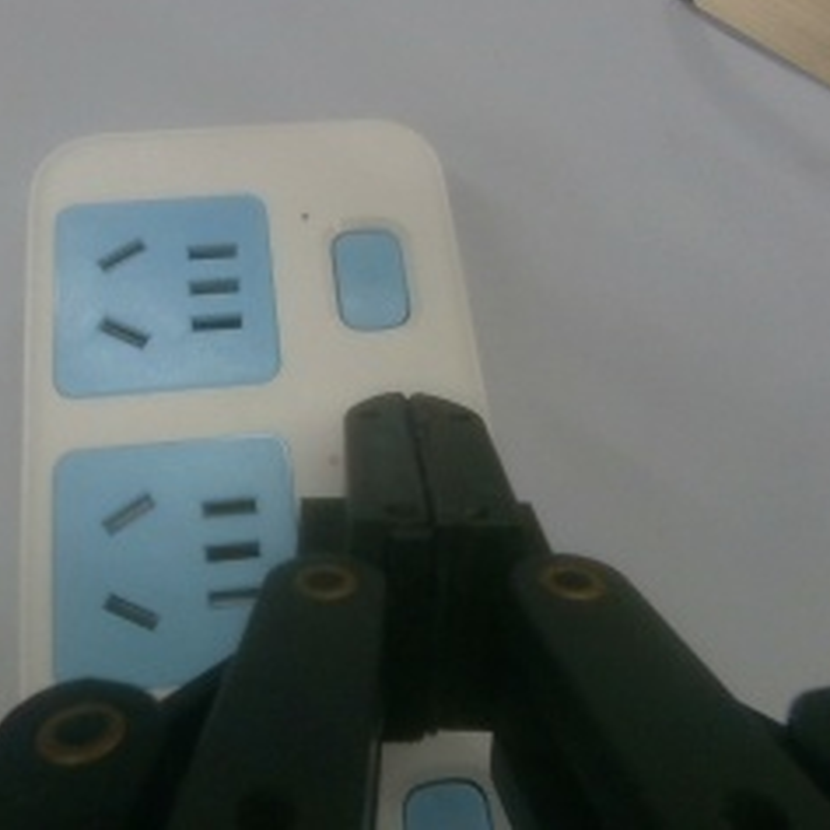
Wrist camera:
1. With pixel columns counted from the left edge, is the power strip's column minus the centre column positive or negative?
Negative
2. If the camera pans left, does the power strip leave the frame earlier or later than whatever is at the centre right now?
Later
